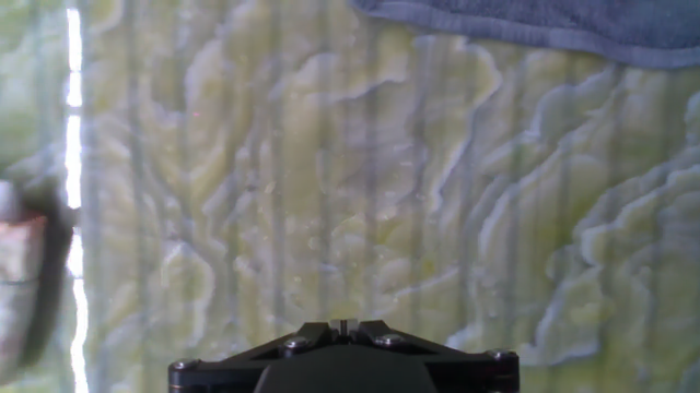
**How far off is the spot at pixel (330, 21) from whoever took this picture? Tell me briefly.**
Maybe 0.40 m.

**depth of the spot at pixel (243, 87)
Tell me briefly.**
Close to 0.41 m.

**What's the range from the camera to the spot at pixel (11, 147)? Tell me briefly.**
0.43 m from the camera.

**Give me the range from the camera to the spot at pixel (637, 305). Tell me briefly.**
Close to 0.42 m.

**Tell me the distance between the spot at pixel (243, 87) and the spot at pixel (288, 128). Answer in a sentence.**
They're about 0.05 m apart.

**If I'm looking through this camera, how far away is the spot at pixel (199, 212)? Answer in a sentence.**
It's roughly 0.43 m from the lens.

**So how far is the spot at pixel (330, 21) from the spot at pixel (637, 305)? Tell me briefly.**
Straight line: 0.35 m.

